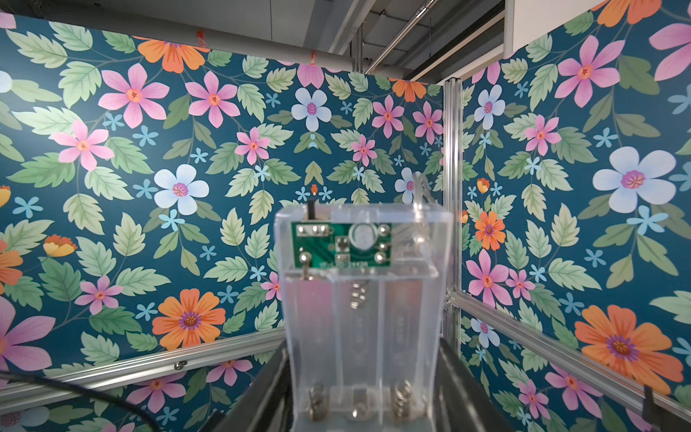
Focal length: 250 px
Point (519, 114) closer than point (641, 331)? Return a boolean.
false
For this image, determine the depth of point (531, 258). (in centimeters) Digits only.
48.1
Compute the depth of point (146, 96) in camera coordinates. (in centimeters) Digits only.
44.2
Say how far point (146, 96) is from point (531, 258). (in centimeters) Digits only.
76.9
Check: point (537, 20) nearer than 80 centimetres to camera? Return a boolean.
true
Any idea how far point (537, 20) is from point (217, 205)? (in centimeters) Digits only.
78.8
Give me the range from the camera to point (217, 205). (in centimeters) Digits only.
49.6
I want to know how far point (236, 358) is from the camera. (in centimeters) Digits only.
50.1
